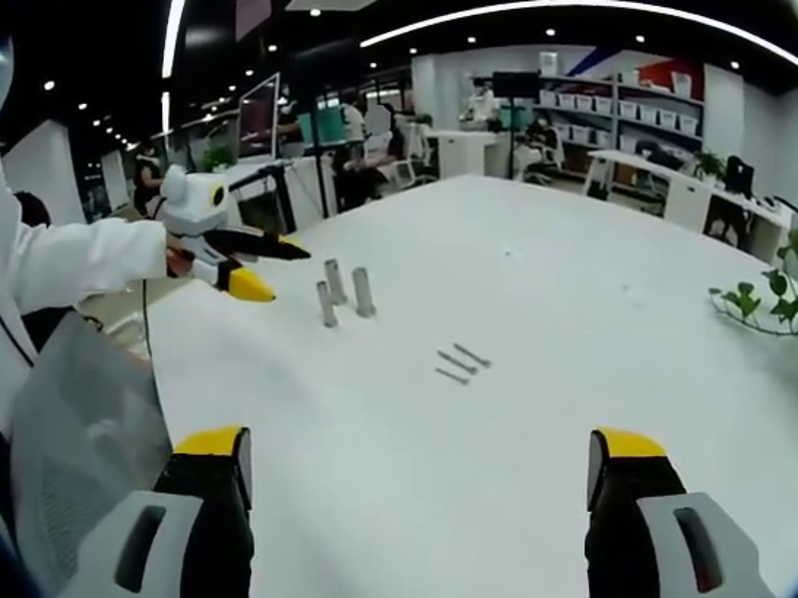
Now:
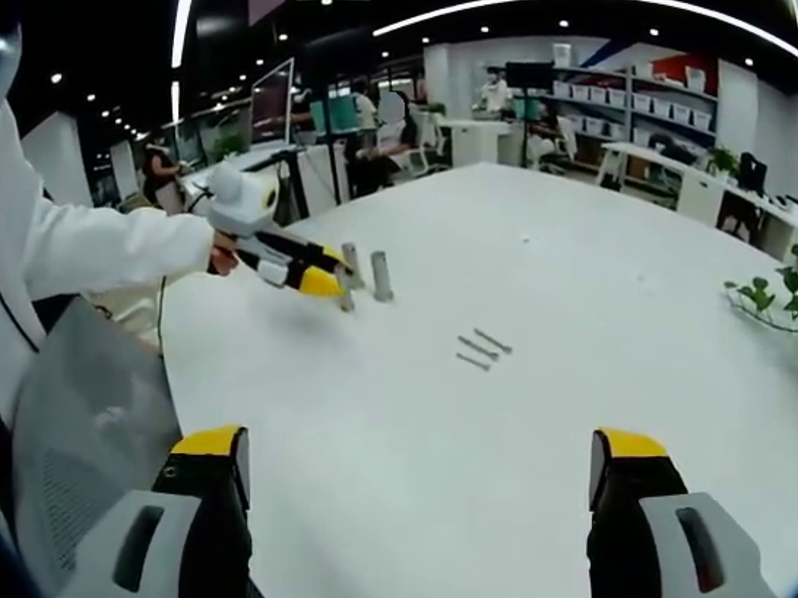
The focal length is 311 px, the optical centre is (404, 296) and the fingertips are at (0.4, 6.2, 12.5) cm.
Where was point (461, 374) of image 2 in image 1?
[442, 389]
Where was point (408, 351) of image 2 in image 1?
[389, 365]
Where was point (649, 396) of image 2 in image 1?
[635, 402]
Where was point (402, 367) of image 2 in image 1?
[383, 381]
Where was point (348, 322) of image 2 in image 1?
[331, 336]
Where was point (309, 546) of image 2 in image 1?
[309, 549]
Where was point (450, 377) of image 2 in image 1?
[432, 392]
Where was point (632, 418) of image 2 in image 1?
[623, 420]
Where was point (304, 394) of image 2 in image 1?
[289, 406]
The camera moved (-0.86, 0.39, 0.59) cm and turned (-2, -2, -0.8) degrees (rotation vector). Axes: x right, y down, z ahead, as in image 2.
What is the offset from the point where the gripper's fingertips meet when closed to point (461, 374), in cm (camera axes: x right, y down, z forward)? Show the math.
In image 1: (442, 389)
Lens distortion: small
Corrected for the turn = (442, 389) rotated by (2, 2, 0.8) degrees = (451, 378)
Parallax in x = 451 - 461 = -10 px
Pixels from centre = 451 - 404 = 47 px
Depth = (focal length × move right - pixels from centre × move ahead) / parallax = (311 × (-0.86) - 47 × 0.59) / (-10) = (-267.46 - 27.73) / (-10) = -295.19 / (-10) = 29.5 cm
Right of the camera ≈ 5.6 cm
Down from the camera ≈ 7.7 cm
Offset = (right, down, depth) - fingertips = (5.6, 7.7, 29.5) - (0.4, 6.2, 12.5) = (5.2, 1.5, 17.0) cm
Would the fingertips close on that exact spot? no
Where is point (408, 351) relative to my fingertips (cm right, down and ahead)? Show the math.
In image 1: (389, 365)
Lens distortion: small
Corrected for the turn = (389, 365) rotated by (2, 2, 0.8) degrees = (399, 353)
Parallax in x = 399 - 408 = -9 px, too small to triangulate
Depth by eye ≈ 32.9 cm
Right of the camera = (x - centre x) × depth / focal length = (408 - 404) × 32.9 / 311 = 0.4 cm
Down from the camera = (y - centre y) × depth / focal length = (351 - 296) × 32.9 / 311 = 5.8 cm
Offset = (right, down, depth) - fingertips = (0.4, 5.8, 32.9) - (0.4, 6.2, 12.5) = (0.0, -0.4, 20.4) cm
Would the fingertips close on that exact spot? no
